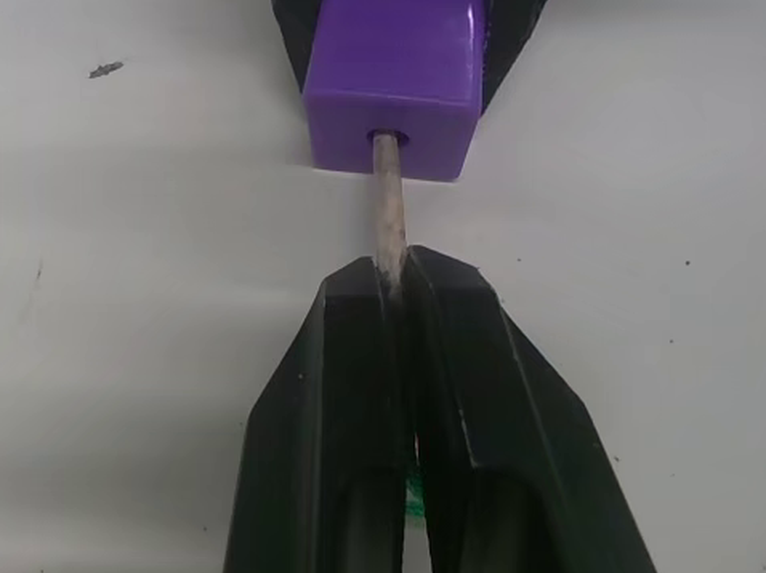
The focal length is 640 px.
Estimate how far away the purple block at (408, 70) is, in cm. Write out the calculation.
Physical size: about 2.8 cm
Edge pixels: (310, 62), (481, 76)
Apparent size = sqrt((481 - 310)^2 + (76 - 62)^2) = 172 px
Depth = focal length * physical size / apparent size = 640 * 2.8 / 172 = 10.4 cm
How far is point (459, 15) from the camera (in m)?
0.105
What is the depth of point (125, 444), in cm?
11.0
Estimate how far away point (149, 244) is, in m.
0.122
